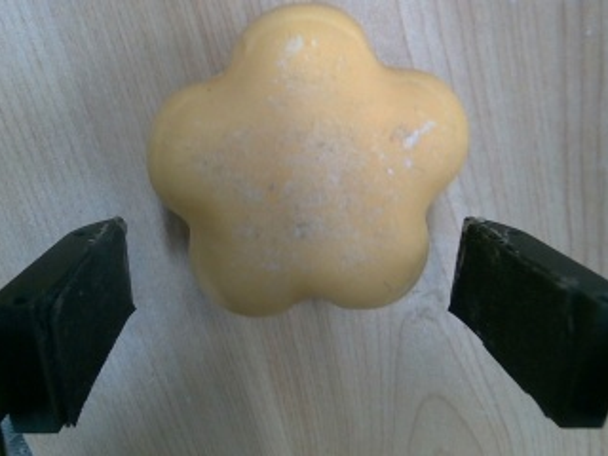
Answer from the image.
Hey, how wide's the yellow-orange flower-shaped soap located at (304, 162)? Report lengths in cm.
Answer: 5.3 cm
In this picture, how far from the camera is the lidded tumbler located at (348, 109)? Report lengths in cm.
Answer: I don't see any lidded tumbler in this image.
